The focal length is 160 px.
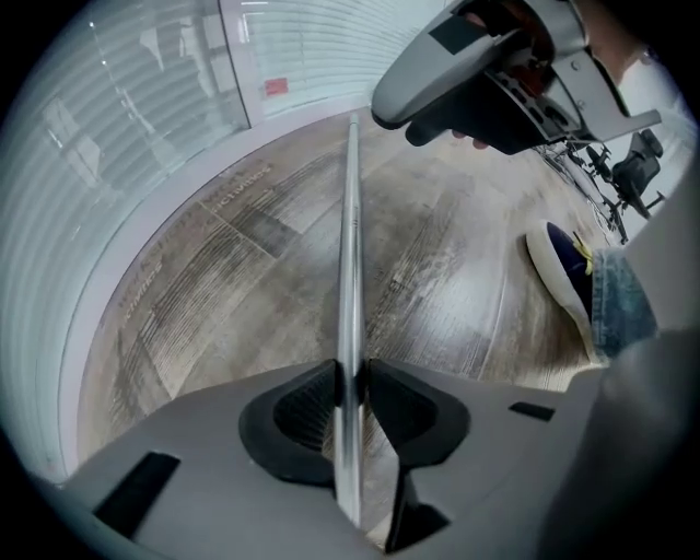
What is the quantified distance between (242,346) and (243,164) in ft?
0.959

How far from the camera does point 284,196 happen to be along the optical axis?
0.599ft

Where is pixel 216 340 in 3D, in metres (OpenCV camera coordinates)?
(-0.115, 0.053, 0.112)

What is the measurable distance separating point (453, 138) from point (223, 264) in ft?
1.760

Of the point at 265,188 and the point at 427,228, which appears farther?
the point at 265,188

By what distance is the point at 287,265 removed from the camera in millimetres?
143

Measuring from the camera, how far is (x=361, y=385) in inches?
4.07

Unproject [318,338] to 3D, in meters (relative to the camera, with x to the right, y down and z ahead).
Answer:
(-0.024, 0.045, 0.119)

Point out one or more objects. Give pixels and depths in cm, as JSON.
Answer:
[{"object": "silver handle", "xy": [351, 272], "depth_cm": 13.5}]

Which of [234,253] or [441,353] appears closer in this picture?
[441,353]

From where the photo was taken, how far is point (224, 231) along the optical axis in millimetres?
159

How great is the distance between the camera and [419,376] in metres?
0.073

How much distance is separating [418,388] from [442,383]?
13 mm

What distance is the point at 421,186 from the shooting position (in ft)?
0.650

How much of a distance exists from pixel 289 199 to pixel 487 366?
0.269m

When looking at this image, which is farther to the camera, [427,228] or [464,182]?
[464,182]

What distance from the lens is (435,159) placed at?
238mm

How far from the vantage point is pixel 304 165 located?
0.213 m
